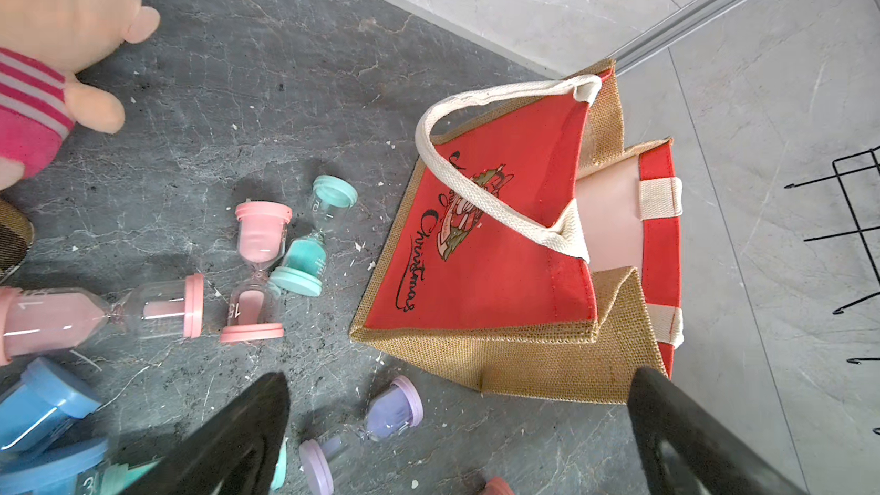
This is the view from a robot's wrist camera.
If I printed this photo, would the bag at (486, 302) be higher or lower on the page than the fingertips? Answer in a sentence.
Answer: The bag at (486, 302) is higher in the photo.
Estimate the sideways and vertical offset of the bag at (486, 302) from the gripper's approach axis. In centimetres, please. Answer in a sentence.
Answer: The in-plane displacement from the gripper axis to the bag at (486, 302) amounts to 2.0 cm to the right and 9.3 cm down.
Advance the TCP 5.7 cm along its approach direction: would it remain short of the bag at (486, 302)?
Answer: Yep.
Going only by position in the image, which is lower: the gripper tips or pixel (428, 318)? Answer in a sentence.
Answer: The gripper tips are lower in the image.
